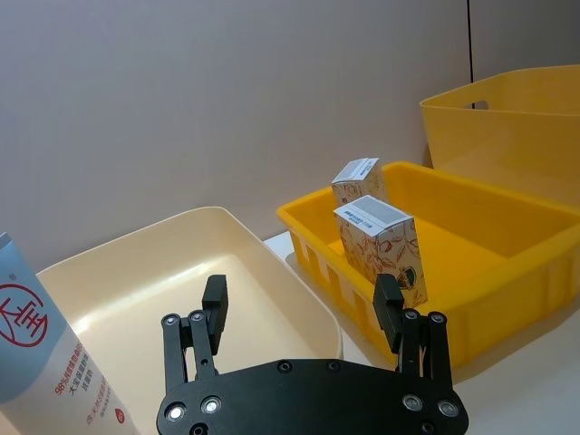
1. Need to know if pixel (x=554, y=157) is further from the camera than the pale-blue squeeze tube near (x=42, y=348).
Yes
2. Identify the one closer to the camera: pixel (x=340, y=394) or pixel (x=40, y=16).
Pixel (x=340, y=394)
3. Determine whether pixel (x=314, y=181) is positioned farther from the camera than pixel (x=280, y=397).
Yes
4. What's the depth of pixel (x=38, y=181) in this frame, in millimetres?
390 millimeters
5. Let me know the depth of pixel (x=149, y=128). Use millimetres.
413 millimeters
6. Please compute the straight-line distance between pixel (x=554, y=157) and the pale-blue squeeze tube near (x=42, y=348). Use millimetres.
446 millimeters
